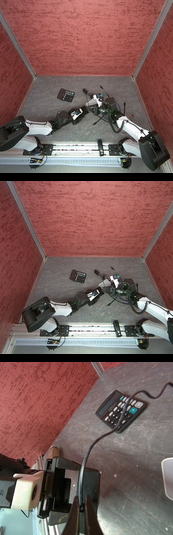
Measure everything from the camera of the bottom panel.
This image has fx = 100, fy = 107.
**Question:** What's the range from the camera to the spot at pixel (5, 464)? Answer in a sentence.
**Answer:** The spot at pixel (5, 464) has a depth from the camera of 7 in.

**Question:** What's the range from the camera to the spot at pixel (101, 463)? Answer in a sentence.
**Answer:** The spot at pixel (101, 463) has a depth from the camera of 13 in.

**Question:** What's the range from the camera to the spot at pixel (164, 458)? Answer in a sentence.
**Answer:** The spot at pixel (164, 458) has a depth from the camera of 9 in.

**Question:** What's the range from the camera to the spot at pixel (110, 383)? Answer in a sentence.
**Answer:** The spot at pixel (110, 383) has a depth from the camera of 21 in.

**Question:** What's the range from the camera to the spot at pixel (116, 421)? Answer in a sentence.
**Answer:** The spot at pixel (116, 421) has a depth from the camera of 13 in.

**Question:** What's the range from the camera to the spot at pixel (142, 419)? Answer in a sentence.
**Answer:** The spot at pixel (142, 419) has a depth from the camera of 12 in.

